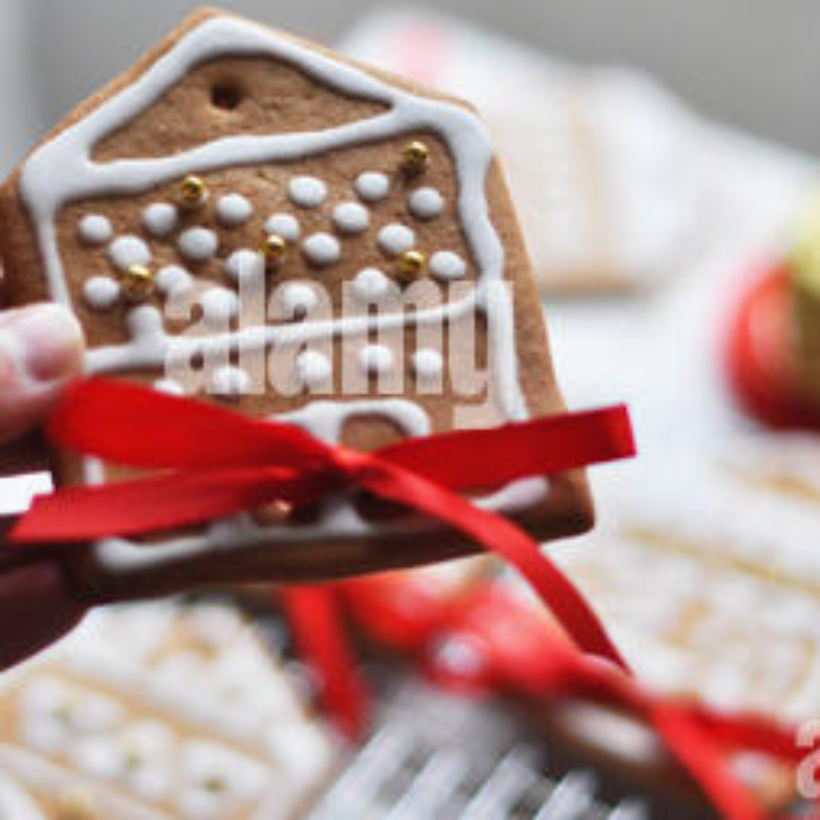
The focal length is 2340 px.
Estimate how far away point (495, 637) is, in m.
0.486
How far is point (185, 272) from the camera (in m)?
0.361
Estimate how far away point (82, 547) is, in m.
0.354
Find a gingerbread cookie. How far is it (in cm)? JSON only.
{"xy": [285, 282], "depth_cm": 36.2}
